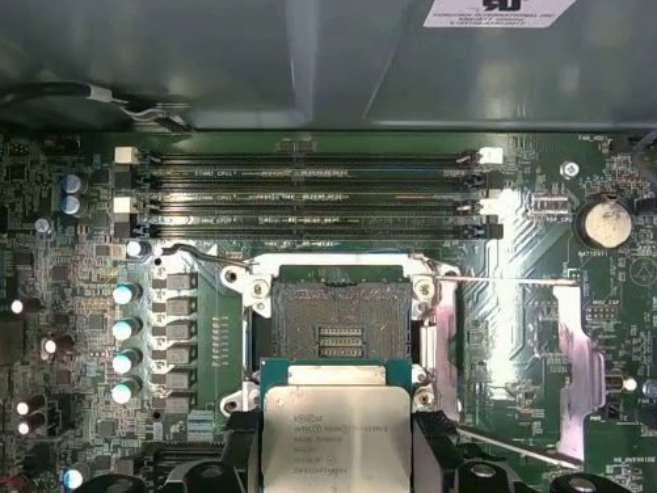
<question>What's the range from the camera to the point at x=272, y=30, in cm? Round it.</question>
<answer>Roughly 12 cm.</answer>
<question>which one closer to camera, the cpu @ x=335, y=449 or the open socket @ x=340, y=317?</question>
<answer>the cpu</answer>
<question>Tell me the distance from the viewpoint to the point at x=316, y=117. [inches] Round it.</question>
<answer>Somewhere near 8 in.</answer>
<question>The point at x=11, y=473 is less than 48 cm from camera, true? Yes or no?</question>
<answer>yes</answer>
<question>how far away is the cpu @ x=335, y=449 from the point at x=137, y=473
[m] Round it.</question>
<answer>About 0.11 m apart.</answer>
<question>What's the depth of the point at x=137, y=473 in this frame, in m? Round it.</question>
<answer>Approximately 0.21 m.</answer>
